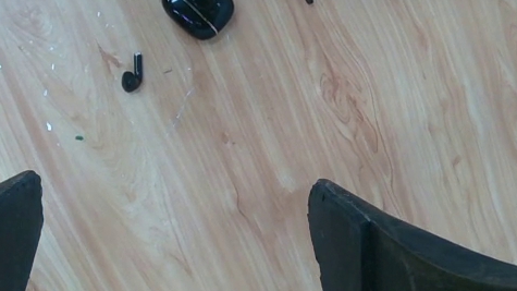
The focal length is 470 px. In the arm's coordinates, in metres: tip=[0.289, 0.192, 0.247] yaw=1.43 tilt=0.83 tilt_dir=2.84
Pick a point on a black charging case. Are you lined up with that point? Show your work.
Black charging case: at (196, 2)
Going straight down, the gripper lands at: (142, 133)
Error right in the image ≈ 0.040 m
Error up in the image ≈ 0.100 m
Image right, in the arm's axes = (cos(yaw), sin(yaw)) = (cos(1.43), sin(1.43)) = (0.140, 0.990)
Image up, in the arm's axes = (-sin(yaw), cos(yaw)) = (-0.990, 0.140)
Move = error right × image right + error up × image up = 0.040 × (0.140, 0.990) + 0.100 × (-0.990, 0.140) = (-0.093, 0.054) m
New position = tip + move = (0.289, 0.192) + (-0.093, 0.054) = (0.196, 0.246) m
Distance to move = √((-0.093)² + 0.054²) = 0.108 m
Lined up (within 0.02 m)? 0.108 ≥ 0.02, so no
